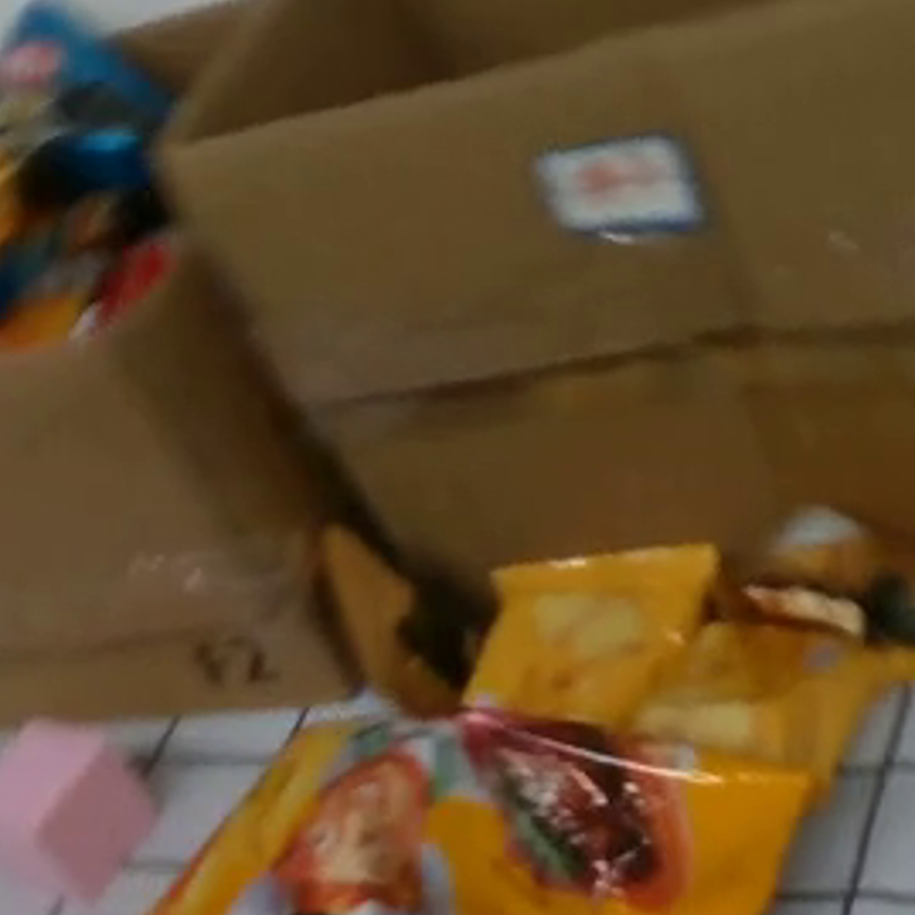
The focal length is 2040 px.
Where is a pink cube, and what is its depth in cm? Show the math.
Location: (62, 814)
Opposite edges: (12, 873), (111, 747)
Apparent size = √((111 − 12)² + (873 − 747)²) = 160 px
Physical size ≈ 4.4 cm
Distance = focal length × physical size ÷ apparent size = 2040 × 4.4 ÷ 160 = 56.1 cm
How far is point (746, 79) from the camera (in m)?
0.434
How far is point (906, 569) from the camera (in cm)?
49.5
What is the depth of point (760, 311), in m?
0.474
